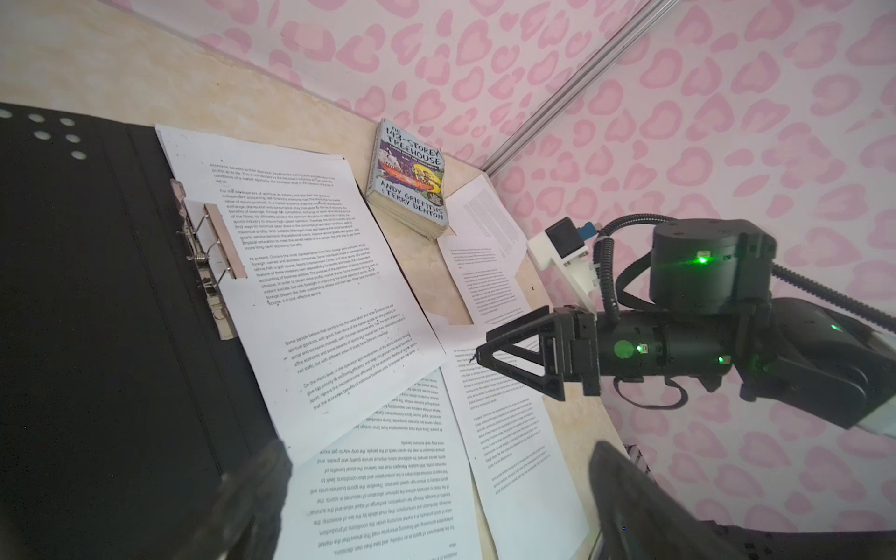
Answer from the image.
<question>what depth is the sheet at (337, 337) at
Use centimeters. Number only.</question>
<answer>31.5</answer>
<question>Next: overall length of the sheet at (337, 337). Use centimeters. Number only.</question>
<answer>31.0</answer>
